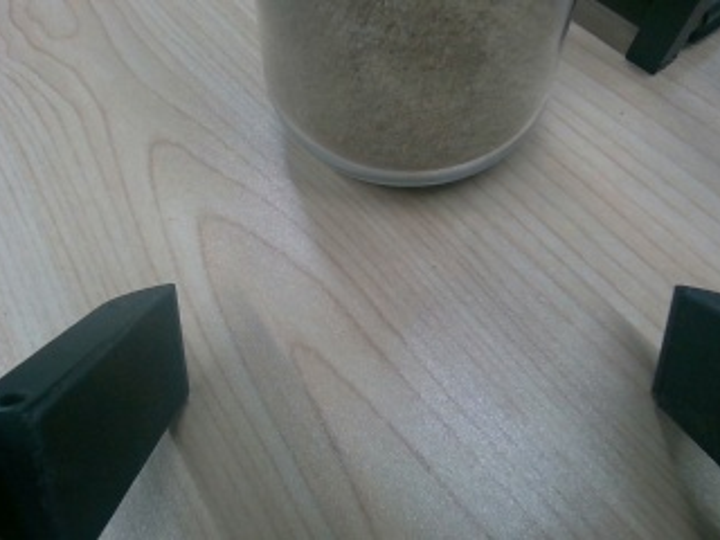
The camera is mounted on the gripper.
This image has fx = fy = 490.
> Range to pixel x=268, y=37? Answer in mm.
120 millimetres, roughly.
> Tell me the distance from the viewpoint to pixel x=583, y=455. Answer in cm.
10.7 centimetres, roughly.
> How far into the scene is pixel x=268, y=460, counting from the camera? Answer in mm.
The depth is 109 millimetres.
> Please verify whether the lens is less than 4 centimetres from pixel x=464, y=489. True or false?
false
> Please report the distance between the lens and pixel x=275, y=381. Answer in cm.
Depth: 11.7 centimetres.
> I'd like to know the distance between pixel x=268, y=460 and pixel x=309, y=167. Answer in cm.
About 8.2 centimetres apart.
